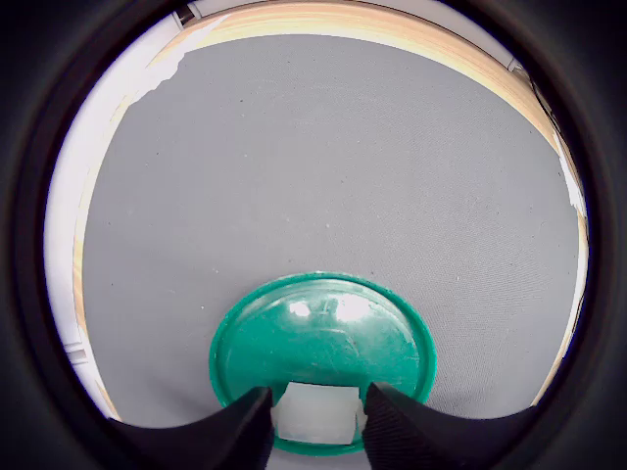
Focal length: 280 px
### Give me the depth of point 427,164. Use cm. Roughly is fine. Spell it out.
ten centimetres

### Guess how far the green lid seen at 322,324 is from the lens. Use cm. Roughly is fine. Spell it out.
nine centimetres

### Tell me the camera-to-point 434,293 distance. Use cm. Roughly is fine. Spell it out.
nine centimetres

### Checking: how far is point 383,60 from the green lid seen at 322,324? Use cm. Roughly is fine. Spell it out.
thirteen centimetres

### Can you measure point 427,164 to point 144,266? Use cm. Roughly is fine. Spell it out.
thirteen centimetres

